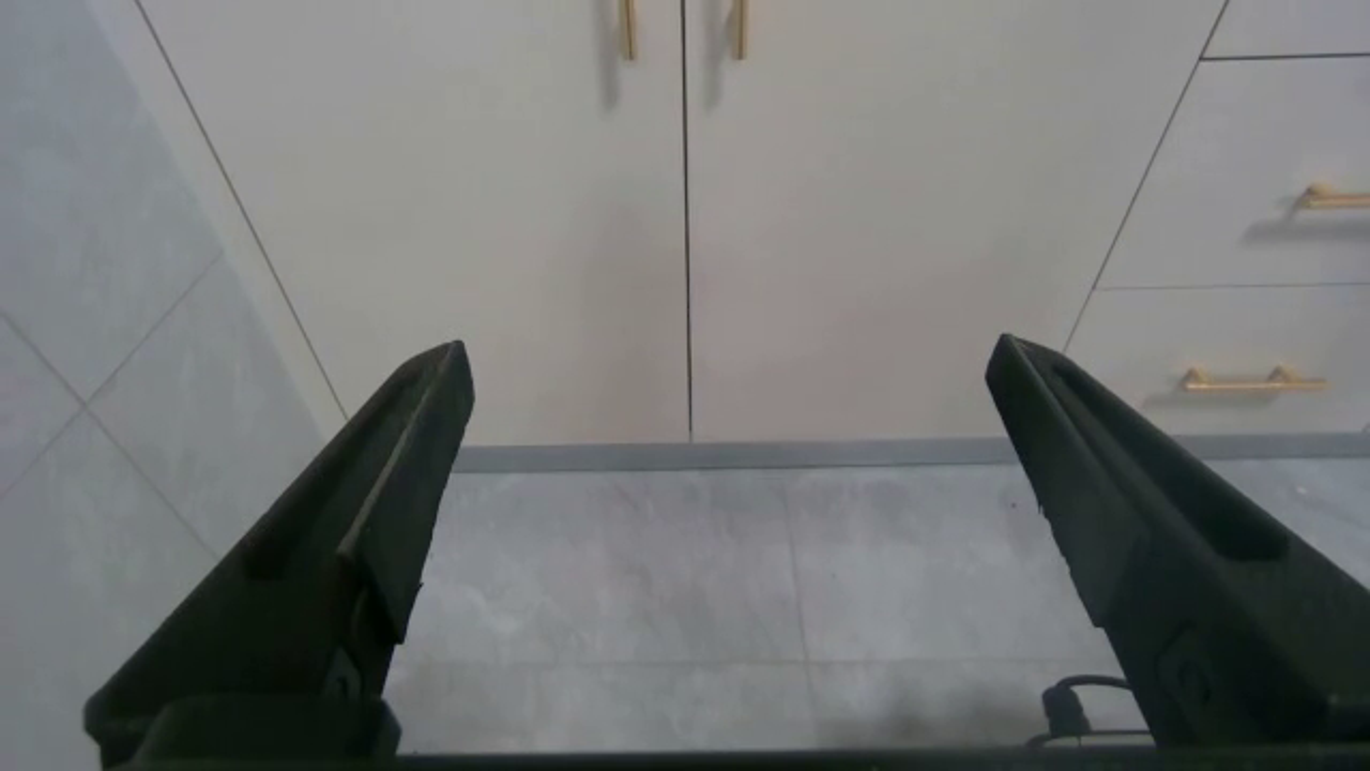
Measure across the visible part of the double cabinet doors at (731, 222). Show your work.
Actual span ≈ 84.1 cm
Opposite edges: (253, 222), (1118, 222)
Apparent span = 1118 - 253 = 865 px
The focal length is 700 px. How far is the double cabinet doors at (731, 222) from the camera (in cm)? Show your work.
Depth = focal length * actual span / apparent span = 700 * 84.1 / 865 = 68.1 cm
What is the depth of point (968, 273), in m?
0.718
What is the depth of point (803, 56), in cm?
56.2
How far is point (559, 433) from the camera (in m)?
0.881
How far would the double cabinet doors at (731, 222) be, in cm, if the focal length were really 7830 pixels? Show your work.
Depth = focal length * actual span / apparent span = 7830 * 84.1 / 865 = 761.3 cm
